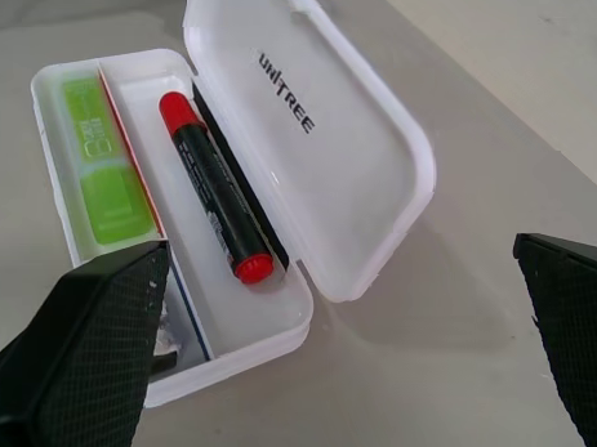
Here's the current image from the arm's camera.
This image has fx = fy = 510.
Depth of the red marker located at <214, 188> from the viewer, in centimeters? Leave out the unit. 24.1
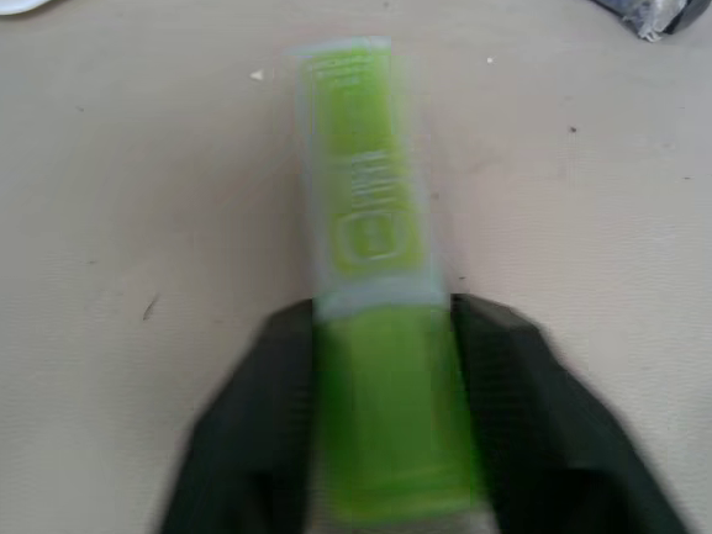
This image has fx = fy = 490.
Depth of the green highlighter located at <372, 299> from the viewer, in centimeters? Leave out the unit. 8.7
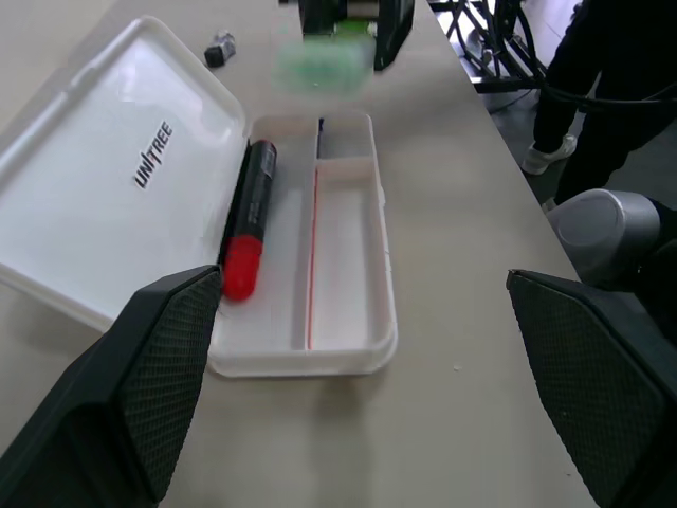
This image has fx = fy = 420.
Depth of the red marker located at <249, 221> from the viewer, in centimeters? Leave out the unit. 21.1
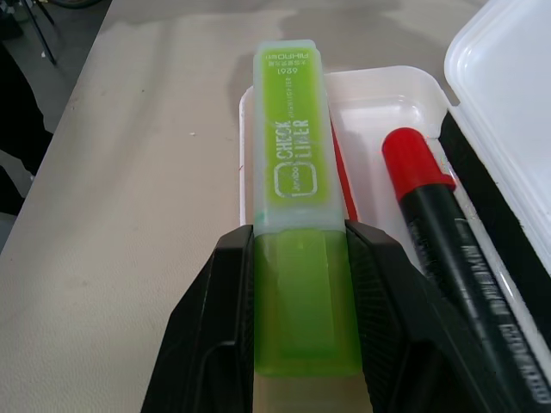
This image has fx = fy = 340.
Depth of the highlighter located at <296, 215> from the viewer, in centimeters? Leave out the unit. 9.1
